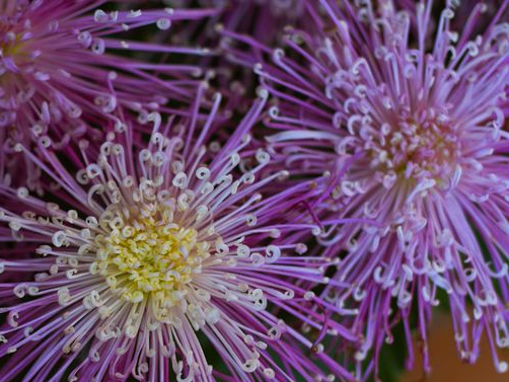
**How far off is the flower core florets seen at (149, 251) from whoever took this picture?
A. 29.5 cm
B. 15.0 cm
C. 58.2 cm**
A

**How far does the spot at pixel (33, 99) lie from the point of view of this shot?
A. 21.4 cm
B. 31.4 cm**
B

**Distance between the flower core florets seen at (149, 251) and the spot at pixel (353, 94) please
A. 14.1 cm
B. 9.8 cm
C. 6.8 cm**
C

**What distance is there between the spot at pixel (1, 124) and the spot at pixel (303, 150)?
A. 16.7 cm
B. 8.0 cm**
B

